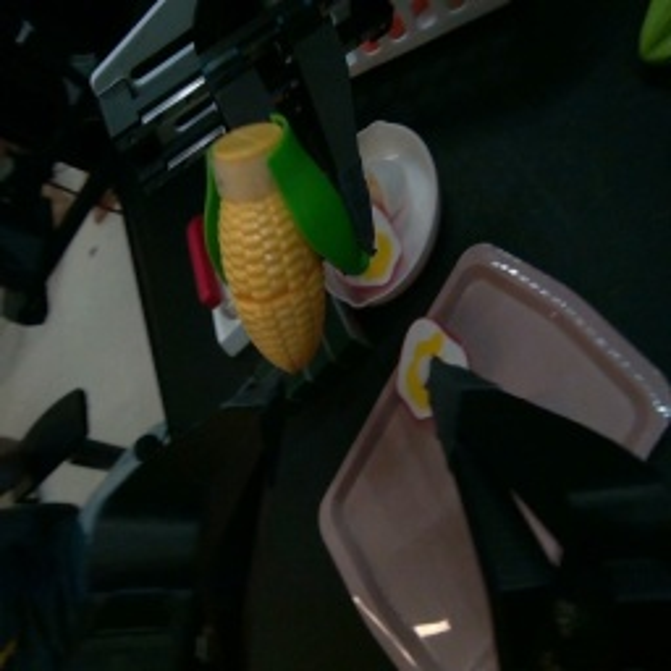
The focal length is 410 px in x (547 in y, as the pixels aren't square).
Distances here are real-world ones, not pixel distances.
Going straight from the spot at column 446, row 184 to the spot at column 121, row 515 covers 333 millimetres.
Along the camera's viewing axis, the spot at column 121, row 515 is 74 millimetres out.
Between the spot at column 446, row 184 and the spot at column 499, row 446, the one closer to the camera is the spot at column 499, row 446.
